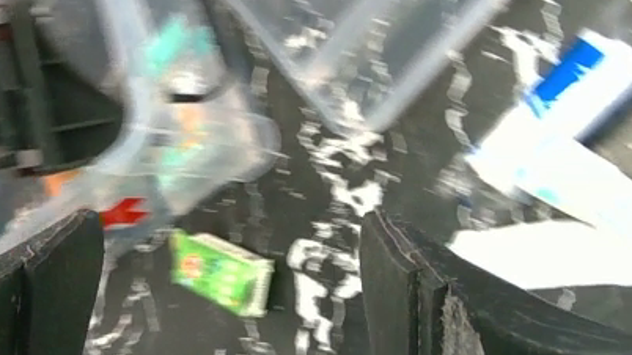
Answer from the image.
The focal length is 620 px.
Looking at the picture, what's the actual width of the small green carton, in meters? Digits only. 0.037
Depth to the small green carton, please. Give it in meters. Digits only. 0.386
